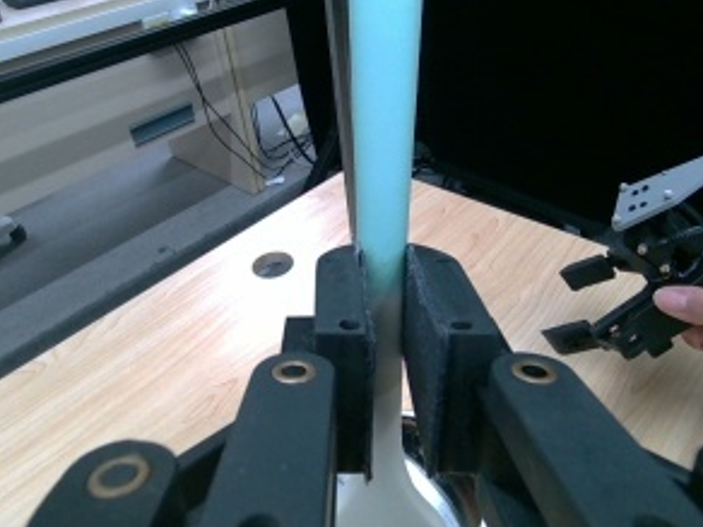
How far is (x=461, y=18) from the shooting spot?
1.051 m

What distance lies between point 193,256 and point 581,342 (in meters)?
1.400

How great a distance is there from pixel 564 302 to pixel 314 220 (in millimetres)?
313

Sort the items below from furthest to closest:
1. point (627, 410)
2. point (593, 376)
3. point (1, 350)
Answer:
1. point (1, 350)
2. point (593, 376)
3. point (627, 410)

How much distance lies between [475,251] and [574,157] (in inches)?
22.14

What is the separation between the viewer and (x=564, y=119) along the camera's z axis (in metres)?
1.007

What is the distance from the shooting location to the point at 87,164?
1.412 meters

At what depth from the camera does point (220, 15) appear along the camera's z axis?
1.201m

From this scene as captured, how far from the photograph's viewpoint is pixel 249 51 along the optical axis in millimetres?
1621

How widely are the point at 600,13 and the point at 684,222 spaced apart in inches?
26.14

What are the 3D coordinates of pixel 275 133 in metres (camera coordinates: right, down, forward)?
(-0.288, -0.489, 1.952)

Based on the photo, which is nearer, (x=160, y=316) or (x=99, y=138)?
(x=160, y=316)

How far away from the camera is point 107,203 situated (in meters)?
1.921

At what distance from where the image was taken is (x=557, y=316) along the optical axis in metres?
0.513

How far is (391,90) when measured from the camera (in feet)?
0.265

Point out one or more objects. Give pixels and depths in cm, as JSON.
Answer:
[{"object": "teal handle", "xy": [384, 116], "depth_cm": 8.3}]

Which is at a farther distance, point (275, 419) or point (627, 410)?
point (627, 410)

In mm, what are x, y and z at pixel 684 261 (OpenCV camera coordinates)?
(223, -2, 357)
